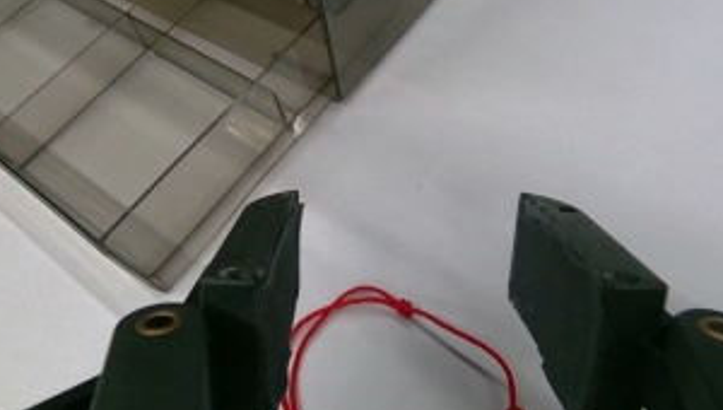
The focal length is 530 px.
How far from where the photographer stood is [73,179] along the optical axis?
177mm

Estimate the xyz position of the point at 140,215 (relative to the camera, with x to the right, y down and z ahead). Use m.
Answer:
(-0.071, 0.003, 0.167)

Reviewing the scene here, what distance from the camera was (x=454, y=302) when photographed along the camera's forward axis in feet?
0.464

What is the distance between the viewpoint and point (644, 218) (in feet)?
0.485

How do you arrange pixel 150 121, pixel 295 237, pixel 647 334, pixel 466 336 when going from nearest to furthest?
pixel 647 334 < pixel 295 237 < pixel 466 336 < pixel 150 121

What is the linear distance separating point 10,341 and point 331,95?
123mm

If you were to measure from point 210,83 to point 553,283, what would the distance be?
0.150 meters

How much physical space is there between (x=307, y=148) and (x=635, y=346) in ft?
0.400

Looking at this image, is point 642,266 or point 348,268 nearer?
point 642,266

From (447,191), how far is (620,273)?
8.9cm

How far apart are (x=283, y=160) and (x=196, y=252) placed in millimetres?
40

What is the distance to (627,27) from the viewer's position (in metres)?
0.185

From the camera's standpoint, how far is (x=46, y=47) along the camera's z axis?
0.212m

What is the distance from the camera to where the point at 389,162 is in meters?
0.166

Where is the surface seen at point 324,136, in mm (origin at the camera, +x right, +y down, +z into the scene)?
(-12, -23, 174)

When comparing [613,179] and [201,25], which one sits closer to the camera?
[613,179]

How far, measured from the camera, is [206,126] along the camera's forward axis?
0.597 ft

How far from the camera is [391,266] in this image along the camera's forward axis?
5.84 inches

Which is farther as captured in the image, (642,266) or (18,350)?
(18,350)

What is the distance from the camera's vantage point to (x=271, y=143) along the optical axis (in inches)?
6.87

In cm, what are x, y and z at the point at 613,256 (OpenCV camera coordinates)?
(3.5, 0.7, 7.4)

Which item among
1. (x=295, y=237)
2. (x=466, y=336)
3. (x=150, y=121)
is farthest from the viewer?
(x=150, y=121)

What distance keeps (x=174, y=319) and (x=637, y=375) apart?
6.1 cm
